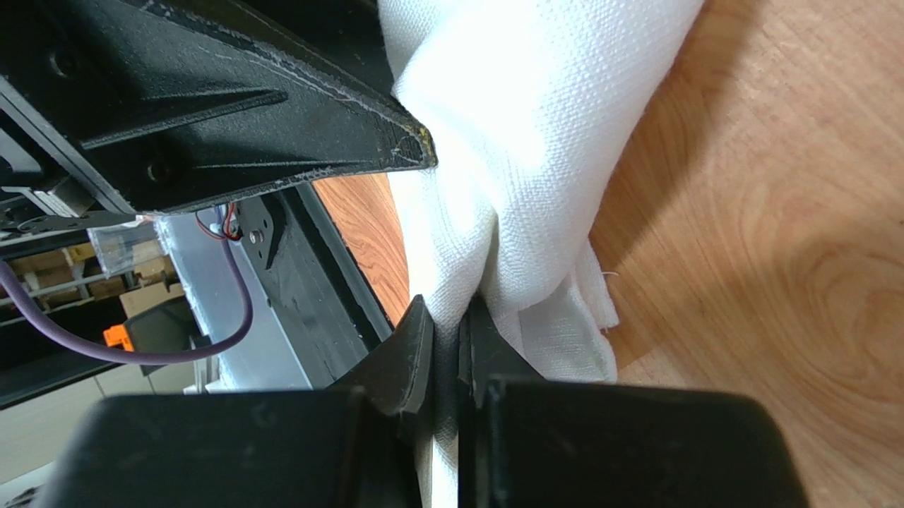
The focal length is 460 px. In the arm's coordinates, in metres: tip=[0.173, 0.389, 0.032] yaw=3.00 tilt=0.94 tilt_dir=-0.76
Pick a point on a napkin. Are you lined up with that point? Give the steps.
Napkin: at (531, 106)
Spot straight below the gripper: (487, 285)
Offset right in the picture ≈ 0.038 m
Offset up in the picture ≈ 0.065 m
Picture right, in the arm's axes = (cos(yaw), sin(yaw)) = (cos(3.00), sin(3.00)) = (-0.990, 0.141)
Picture up, in the arm's axes = (-sin(yaw), cos(yaw)) = (-0.141, -0.990)
Move = offset right × picture right + offset up × picture up = 0.038 × (-0.990, 0.141) + 0.065 × (-0.141, -0.990) = (-0.047, -0.059) m
New position = tip + move = (0.173, 0.389) + (-0.047, -0.059) = (0.126, 0.330) m
Length of the move = √((-0.047)² + (-0.059)²) = 0.075 m
Lined up (within 0.02 m)? 0.075 ≥ 0.02, so no
